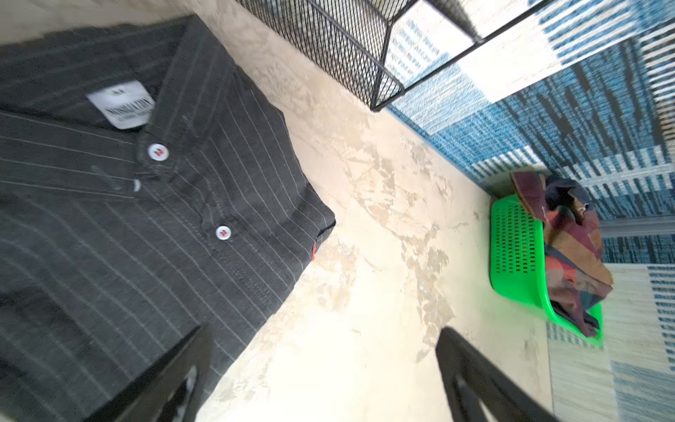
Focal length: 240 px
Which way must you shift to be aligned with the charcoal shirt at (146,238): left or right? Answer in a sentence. With respect to the fingers, the charcoal shirt at (146,238) is located on the left.
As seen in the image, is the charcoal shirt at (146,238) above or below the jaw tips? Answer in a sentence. The charcoal shirt at (146,238) appears above the jaw tips in the image.
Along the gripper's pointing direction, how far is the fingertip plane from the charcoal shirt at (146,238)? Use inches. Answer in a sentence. The approach-axis offset between the TCP and the charcoal shirt at (146,238) is 3.1in.
